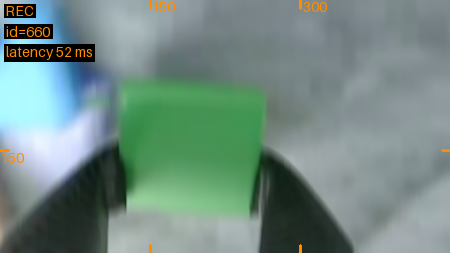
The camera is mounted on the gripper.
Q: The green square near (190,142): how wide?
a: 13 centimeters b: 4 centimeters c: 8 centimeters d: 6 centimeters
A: b
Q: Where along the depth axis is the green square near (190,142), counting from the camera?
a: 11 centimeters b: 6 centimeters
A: a
